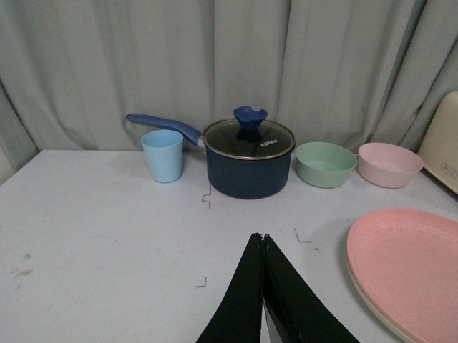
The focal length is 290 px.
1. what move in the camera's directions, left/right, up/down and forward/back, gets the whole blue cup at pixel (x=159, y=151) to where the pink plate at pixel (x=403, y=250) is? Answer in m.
right by 0.372 m, then down by 0.149 m, then back by 0.110 m
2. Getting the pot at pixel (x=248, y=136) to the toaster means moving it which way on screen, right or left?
right
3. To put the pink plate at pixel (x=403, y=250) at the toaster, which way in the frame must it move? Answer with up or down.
up
